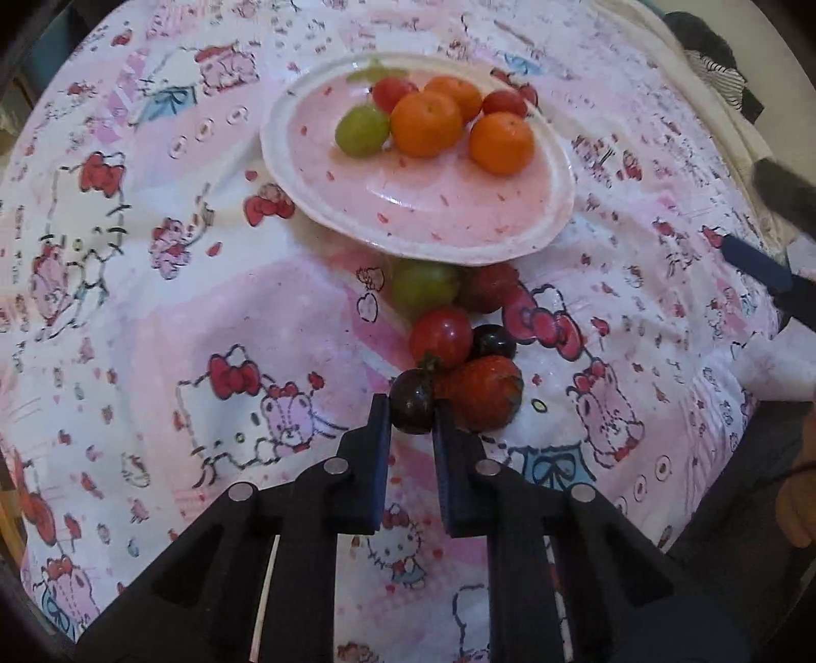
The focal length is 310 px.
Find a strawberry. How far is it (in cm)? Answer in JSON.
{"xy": [483, 390], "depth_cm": 12.3}
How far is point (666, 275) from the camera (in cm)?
18.2
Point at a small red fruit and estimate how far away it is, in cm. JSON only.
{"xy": [503, 100], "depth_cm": 17.2}
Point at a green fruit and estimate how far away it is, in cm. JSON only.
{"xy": [363, 127], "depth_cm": 15.3}
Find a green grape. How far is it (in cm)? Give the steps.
Position in the image: (421, 286)
Edge pixels: (391, 288), (457, 293)
Size in the image = √((457 - 391)² + (293 - 288)²) = 66 px
True size ≈ 3.0 cm
Distance from the camera = focal length · true size / size in the image = 310 · 3.0 / 66 = 14.1 cm
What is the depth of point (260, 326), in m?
0.13
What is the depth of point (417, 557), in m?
0.10
